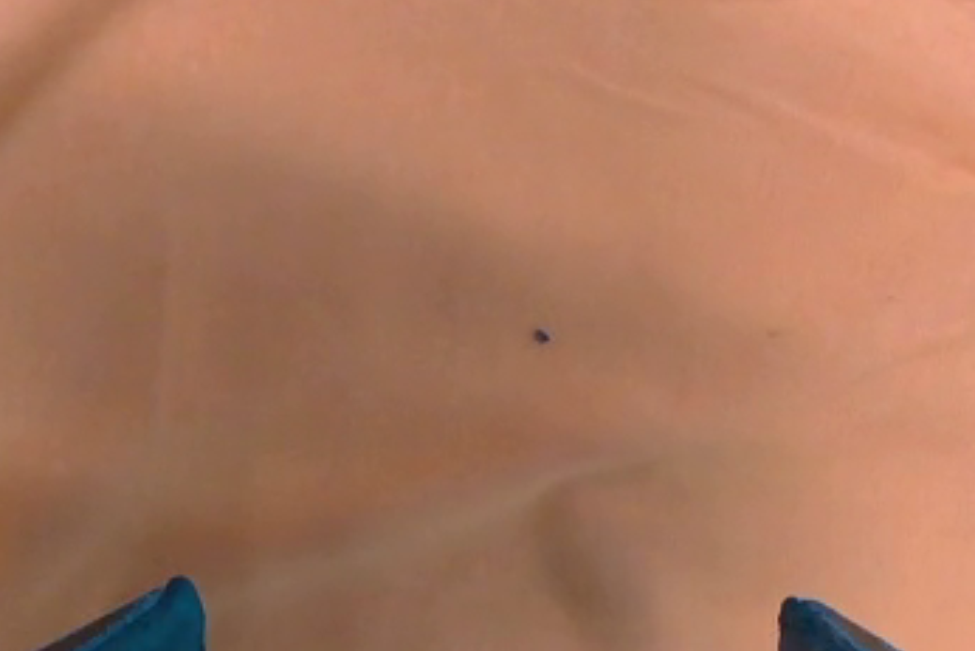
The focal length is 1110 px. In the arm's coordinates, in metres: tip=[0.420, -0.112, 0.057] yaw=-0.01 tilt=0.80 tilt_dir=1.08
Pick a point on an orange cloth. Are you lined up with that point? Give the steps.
Orange cloth: at (128, 176)
Going straight down, the gripper lands at: (387, 546)
Error right in the picture ≈ -0.039 m
Error up in the picture ≈ 0.059 m
Picture right, in the arm's axes = (cos(yaw), sin(yaw)) = (cos(-0.01), sin(-0.01)) = (1.000, -0.010)
Picture up, in the arm's axes = (-sin(yaw), cos(yaw)) = (0.010, 1.000)
Move = error right × picture right + error up × picture up = -0.039 × (1.000, -0.010) + 0.059 × (0.010, 1.000) = (-0.038, 0.059) m
Target = tip + move = (0.420, -0.112) + (-0.038, 0.059) = (0.382, -0.053) m
Distance to move = √((-0.038)² + 0.059²) = 0.070 m
Lined up (within 0.02 m)? 0.070 ≥ 0.02, so no
